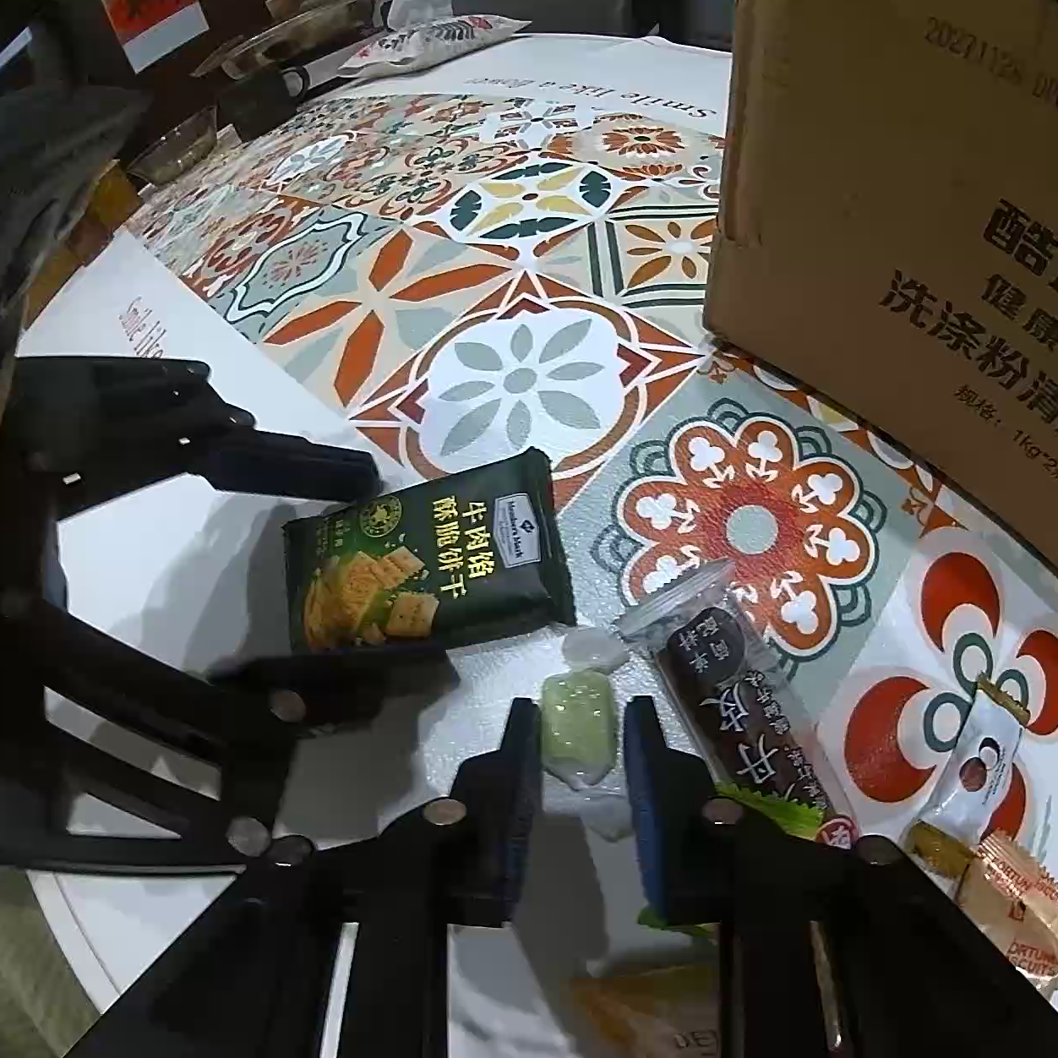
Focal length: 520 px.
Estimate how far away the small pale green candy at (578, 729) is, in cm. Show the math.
Actual span ≈ 2.9 cm
Edge pixels: (577, 671), (579, 786)
Span in pixels = √((579 − 577)² + (786 − 671)²) = 115 px
Distance from the camera = focal length × actual span ÷ span in pixels = 520 × 2.9 ÷ 115 = 13.1 cm
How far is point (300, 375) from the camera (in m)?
0.184
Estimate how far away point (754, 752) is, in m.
0.108
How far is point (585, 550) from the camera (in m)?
0.145
